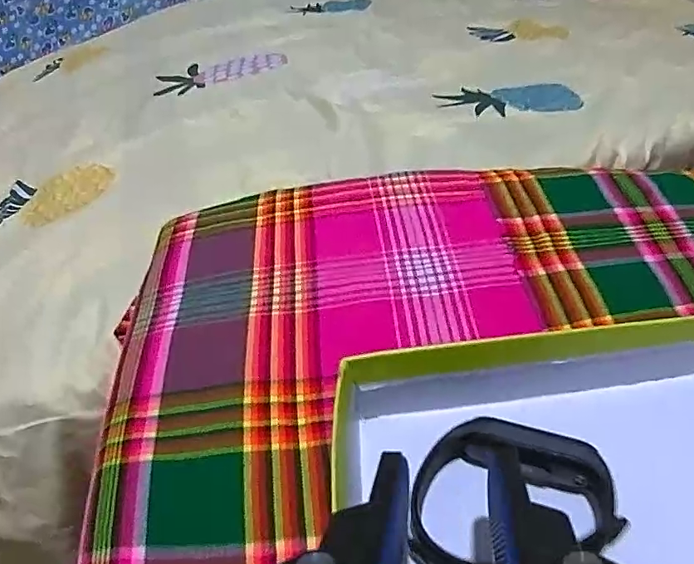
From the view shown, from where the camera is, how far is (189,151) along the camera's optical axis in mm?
515

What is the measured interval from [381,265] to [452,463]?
0.105m

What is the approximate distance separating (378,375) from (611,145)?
1.343 feet

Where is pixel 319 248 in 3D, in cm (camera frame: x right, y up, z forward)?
(-1.4, 1.6, 25.0)

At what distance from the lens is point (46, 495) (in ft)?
1.004

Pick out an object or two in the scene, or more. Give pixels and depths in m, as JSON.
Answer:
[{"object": "black wristband", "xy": [547, 444], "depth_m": 0.142}, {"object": "pineapple sheet", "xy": [329, 97], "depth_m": 0.576}]

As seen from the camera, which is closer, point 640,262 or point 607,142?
point 640,262

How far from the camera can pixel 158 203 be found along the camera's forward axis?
0.443 metres

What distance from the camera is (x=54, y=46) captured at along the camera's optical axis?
37.19 inches

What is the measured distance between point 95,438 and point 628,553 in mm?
324

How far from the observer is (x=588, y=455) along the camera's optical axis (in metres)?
0.137

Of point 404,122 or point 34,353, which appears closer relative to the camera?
point 34,353

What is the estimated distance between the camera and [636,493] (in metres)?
0.140

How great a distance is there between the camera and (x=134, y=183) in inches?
18.96

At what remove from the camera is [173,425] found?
186 millimetres

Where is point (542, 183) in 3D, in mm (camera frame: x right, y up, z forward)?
(110, 59, 274)

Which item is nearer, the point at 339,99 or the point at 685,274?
the point at 685,274

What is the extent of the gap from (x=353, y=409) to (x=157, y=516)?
81 millimetres
